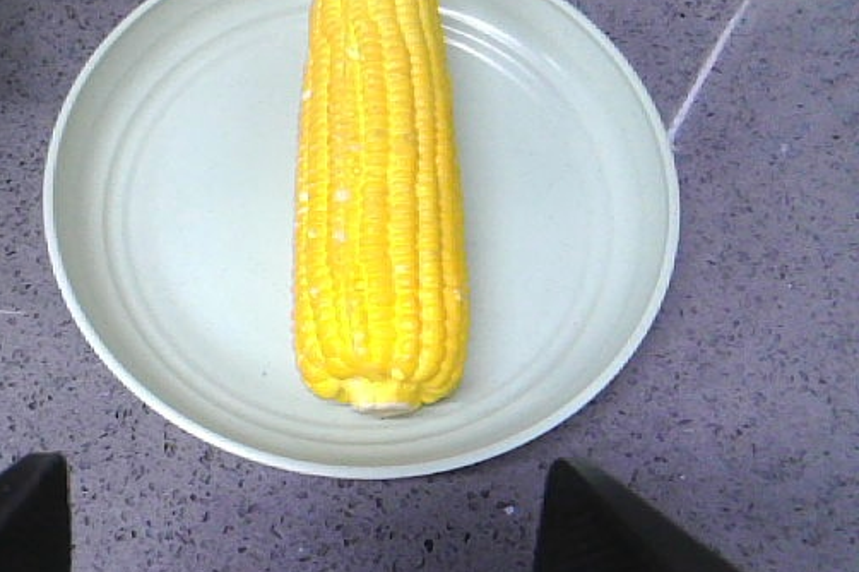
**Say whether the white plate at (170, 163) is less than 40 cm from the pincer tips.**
Yes

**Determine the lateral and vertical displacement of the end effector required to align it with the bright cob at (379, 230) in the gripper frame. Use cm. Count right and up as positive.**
1.9, 0.8

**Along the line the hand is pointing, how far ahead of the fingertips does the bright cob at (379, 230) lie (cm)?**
12.0

